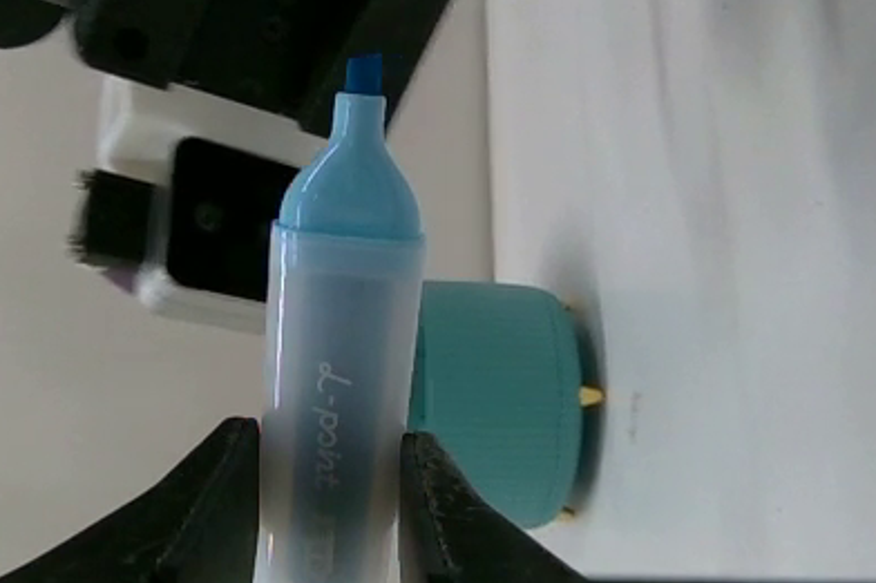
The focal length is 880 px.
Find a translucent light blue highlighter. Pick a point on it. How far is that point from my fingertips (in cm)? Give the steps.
Where the fingertips would meet: pixel (328, 450), depth: about 14.9 cm
Translucent light blue highlighter: pixel (347, 244), depth: about 13.1 cm
Ahead = object depth - fingertip depth = 13.1 - 14.9 = -1.8 cm
Right of the fingertips: about 0.4 cm
Down from the fingertips: about -3.3 cm
Straight-line distance = sqrt(ahead^2 + right^2 + down^2) = sqrt((-1.8)^2 + 0.4^2 + (-3.3)^2) = 3.8 cm
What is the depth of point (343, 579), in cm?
15.4
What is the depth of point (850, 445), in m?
0.250
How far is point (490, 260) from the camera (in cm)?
79.5
